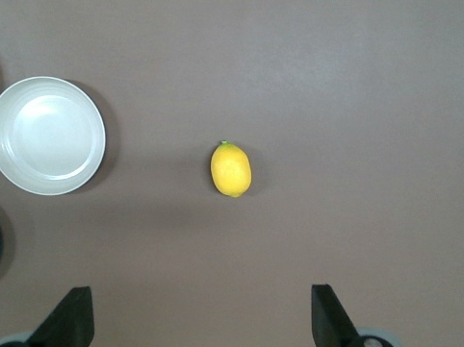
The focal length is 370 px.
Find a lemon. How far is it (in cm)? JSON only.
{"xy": [231, 168], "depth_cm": 57.9}
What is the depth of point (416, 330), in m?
0.671
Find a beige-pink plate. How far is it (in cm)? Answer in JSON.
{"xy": [45, 136], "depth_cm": 63.2}
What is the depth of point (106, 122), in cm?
63.4
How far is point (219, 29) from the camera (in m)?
0.611
